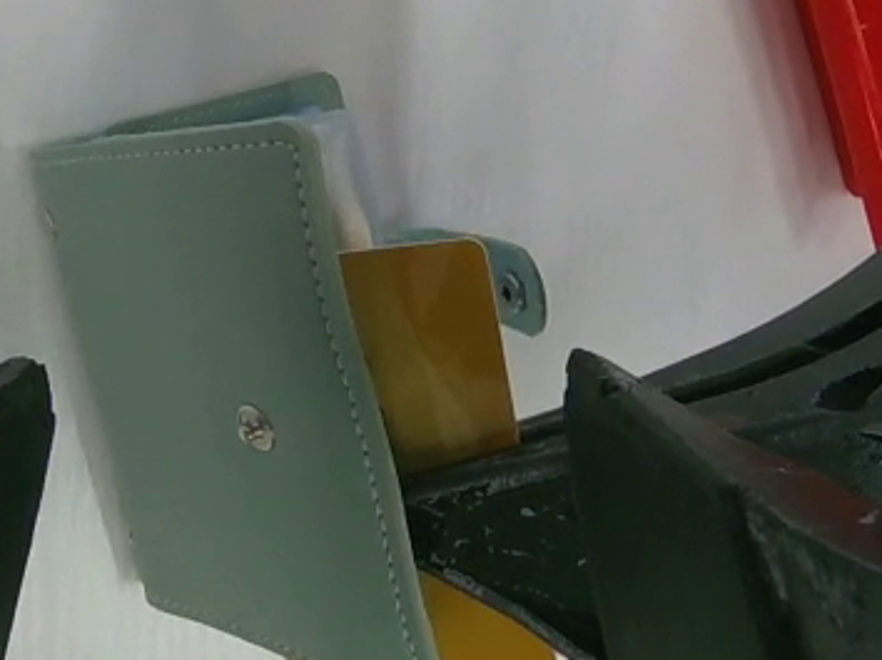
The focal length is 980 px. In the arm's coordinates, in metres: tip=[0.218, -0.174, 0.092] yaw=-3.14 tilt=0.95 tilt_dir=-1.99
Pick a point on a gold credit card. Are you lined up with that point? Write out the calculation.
Gold credit card: pixel (419, 297)
Going straight down, the gripper lands at: (236, 361)
Error right in the picture ≈ 0.019 m
Error up in the picture ≈ 0.013 m
Picture right, in the arm's axes = (cos(yaw), sin(yaw)) = (cos(-3.14), sin(-3.14)) = (-1.000, -0.002)
Picture up, in the arm's axes = (-sin(yaw), cos(yaw)) = (0.002, -1.000)
Move = error right × picture right + error up × picture up = 0.019 × (-1.000, -0.002) + 0.013 × (0.002, -1.000) = (-0.019, -0.013) m
Target = tip + move = (0.218, -0.174) + (-0.019, -0.013) = (0.199, -0.187) m
Length of the move = √((-0.019)² + (-0.013)²) = 0.023 m
Lined up (within 0.02 m)? 0.023 ≥ 0.02, so no
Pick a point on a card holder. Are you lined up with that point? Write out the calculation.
Card holder: pixel (193, 227)
Going straight down, the gripper lands at: (236, 361)
Error right in the picture ≈ -0.006 m
Error up in the picture ≈ 0.024 m
Picture right, in the arm's axes = (cos(yaw), sin(yaw)) = (cos(-3.14), sin(-3.14)) = (-1.000, -0.002)
Picture up, in the arm's axes = (-sin(yaw), cos(yaw)) = (0.002, -1.000)
Move = error right × picture right + error up × picture up = -0.006 × (-1.000, -0.002) + 0.024 × (0.002, -1.000) = (0.006, -0.024) m
Target = tip + move = (0.218, -0.174) + (0.006, -0.024) = (0.224, -0.198) m
Length of the move = √(0.006² + (-0.024)²) = 0.025 m
Lined up (within 0.02 m)? 0.025 ≥ 0.02, so no
